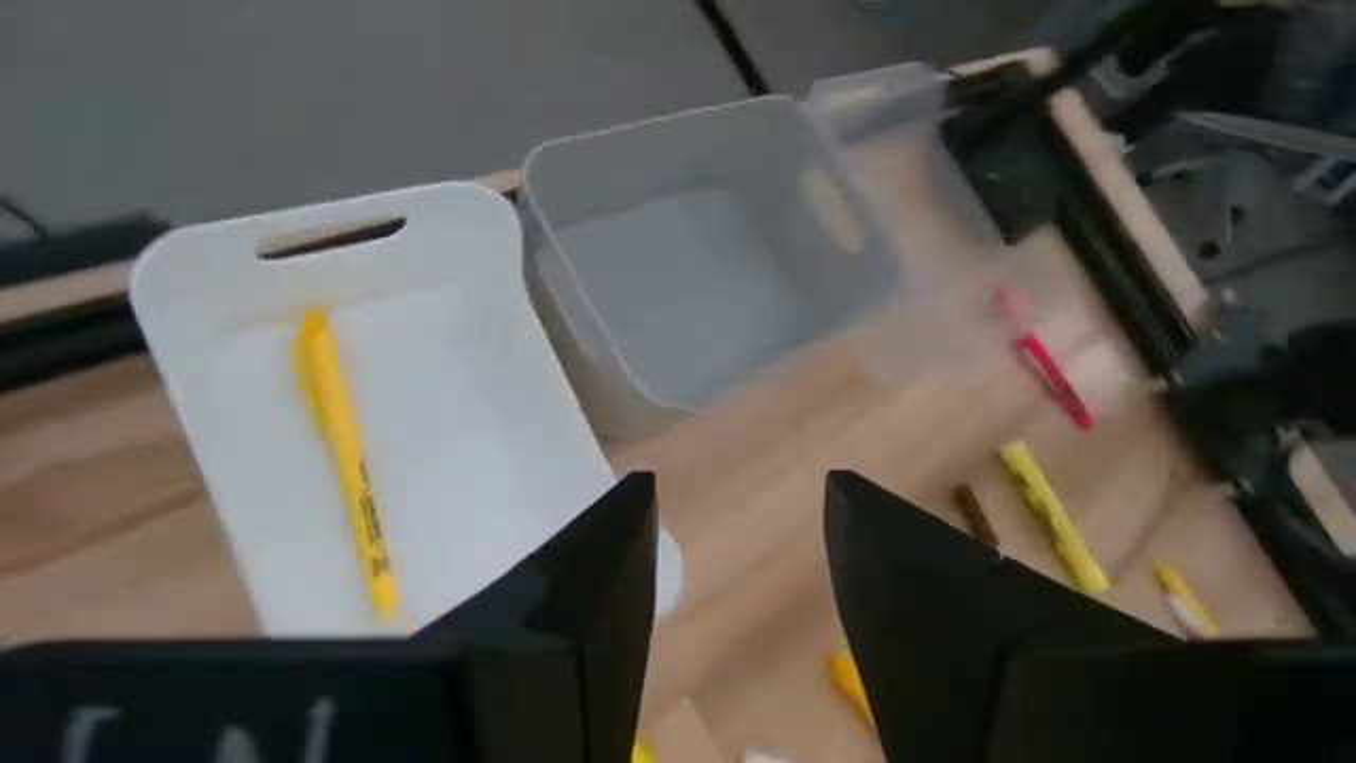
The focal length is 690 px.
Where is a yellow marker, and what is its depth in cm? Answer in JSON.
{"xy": [318, 352], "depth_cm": 30.0}
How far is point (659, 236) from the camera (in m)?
0.418
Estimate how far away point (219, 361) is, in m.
0.289
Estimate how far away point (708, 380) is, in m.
0.402
